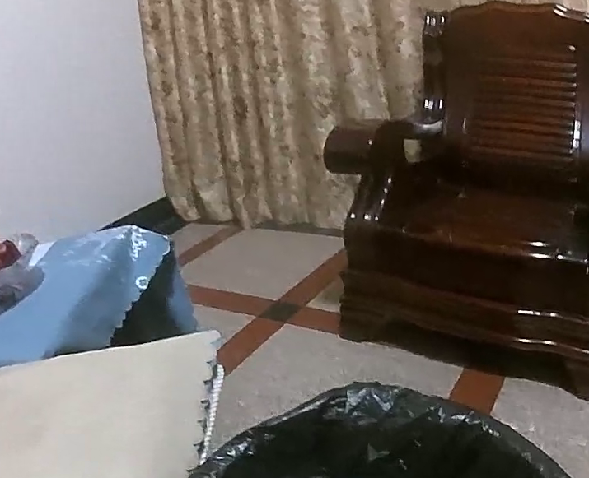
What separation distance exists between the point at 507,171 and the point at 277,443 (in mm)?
1453

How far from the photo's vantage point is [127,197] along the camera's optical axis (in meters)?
2.605

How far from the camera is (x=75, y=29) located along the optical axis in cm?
219.9

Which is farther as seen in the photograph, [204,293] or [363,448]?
[204,293]

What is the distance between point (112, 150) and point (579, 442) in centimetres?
239.2

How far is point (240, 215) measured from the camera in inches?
99.73

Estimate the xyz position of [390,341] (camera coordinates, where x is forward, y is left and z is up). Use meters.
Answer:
(1.452, -0.282, -0.295)

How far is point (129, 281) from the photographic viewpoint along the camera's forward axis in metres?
1.083

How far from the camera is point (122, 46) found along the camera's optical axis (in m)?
2.458

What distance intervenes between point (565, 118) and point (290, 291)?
114.8 centimetres

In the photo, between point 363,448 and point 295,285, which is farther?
point 295,285

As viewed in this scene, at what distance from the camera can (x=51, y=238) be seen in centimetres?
221.7

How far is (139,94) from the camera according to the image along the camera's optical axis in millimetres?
2610

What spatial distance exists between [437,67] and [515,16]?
0.344m

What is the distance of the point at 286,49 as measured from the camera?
2.195 meters

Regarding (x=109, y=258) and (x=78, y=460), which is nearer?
(x=78, y=460)

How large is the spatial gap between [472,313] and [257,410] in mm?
604

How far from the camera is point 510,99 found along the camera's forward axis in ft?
5.147

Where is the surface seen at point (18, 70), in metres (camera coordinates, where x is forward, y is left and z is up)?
(1.974, 1.216, 0.838)

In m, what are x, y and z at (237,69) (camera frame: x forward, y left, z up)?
(2.337, 0.265, 0.827)

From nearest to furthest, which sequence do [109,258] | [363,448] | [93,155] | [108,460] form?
[363,448] < [108,460] < [109,258] < [93,155]

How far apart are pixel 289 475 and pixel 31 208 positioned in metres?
2.111

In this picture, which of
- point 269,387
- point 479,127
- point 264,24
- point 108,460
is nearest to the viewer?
point 108,460
